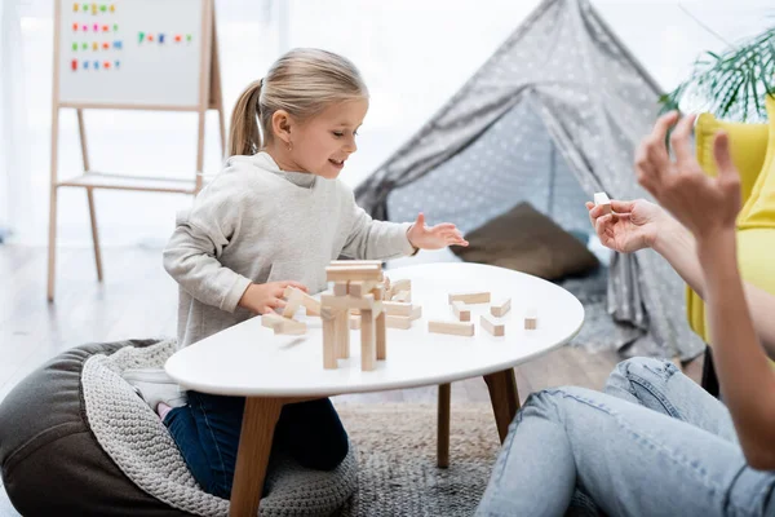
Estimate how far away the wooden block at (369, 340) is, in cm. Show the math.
Edges: (367, 309), (368, 371)
Physical size ≈ 7.7 cm
Apparent size = √((368 − 367)² + (371 − 309)²) = 62 px
Focal length ≈ 880 px
Distance from the camera = focal length × physical size ÷ apparent size = 880 × 7.7 ÷ 62 = 109.3 cm
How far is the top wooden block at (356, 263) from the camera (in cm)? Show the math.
Edges: (330, 261), (384, 263)
Physical size ≈ 6.9 cm
Apparent size = √((384 − 330)² + (263 − 261)²) = 54 px
Distance from the camera = focal length × physical size ÷ apparent size = 880 × 6.9 ÷ 54 = 112.4 cm
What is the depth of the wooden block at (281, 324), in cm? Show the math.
Edges: (261, 319), (306, 332)
Physical size ≈ 6.5 cm
Apparent size = √((306 − 261)² + (332 − 319)²) = 47 px
Distance from the camera = focal length × physical size ÷ apparent size = 880 × 6.5 ÷ 47 = 121.7 cm
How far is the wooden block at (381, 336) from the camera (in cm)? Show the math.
Edges: (380, 312), (381, 360)
Physical size ≈ 6.2 cm
Apparent size = √((381 − 380)² + (360 − 312)²) = 48 px
Distance from the camera = focal length × physical size ÷ apparent size = 880 × 6.2 ÷ 48 = 113.7 cm
